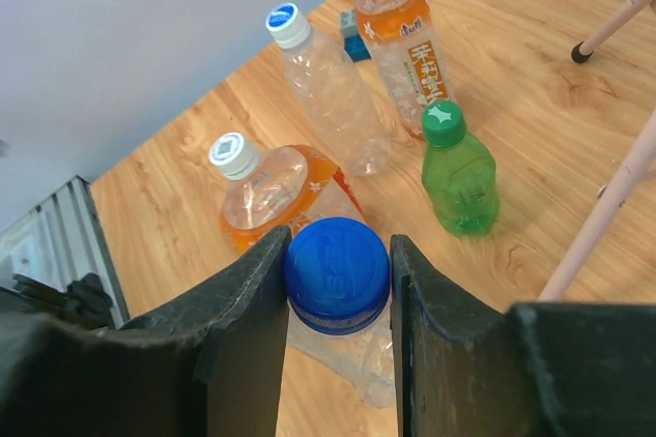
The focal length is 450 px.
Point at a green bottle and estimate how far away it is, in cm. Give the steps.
Position in the image: (457, 173)
Opposite edges: (423, 167), (495, 167)
Apparent size = 495 - 423 = 72 px
True size ~ 5.9 cm
Depth = focal length * true size / apparent size = 450 * 5.9 / 72 = 36.9 cm
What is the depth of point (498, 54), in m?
0.540
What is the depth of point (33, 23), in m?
0.549
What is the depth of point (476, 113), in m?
0.505
